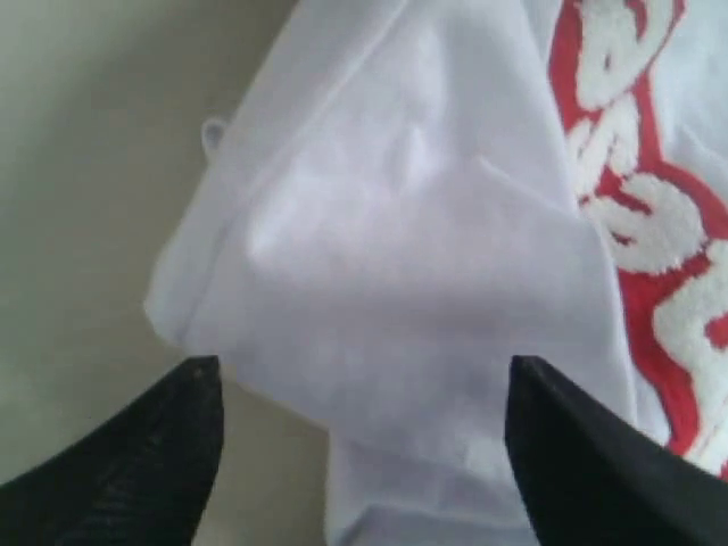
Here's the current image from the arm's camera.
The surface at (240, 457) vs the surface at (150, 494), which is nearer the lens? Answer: the surface at (150, 494)
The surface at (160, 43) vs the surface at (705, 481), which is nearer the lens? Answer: the surface at (705, 481)
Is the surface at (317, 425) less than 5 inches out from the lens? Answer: no
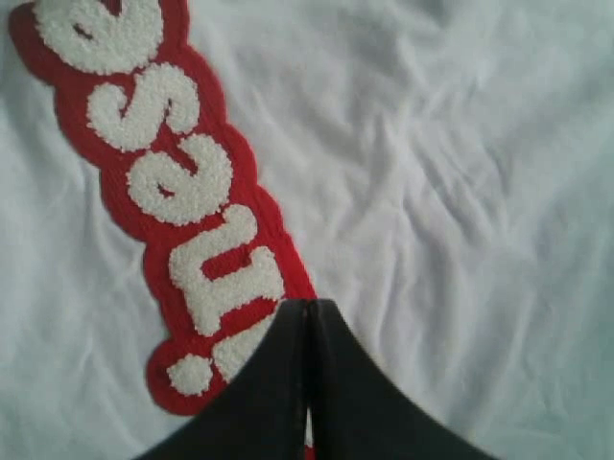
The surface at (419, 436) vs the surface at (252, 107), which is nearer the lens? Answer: the surface at (419, 436)
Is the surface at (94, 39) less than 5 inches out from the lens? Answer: no
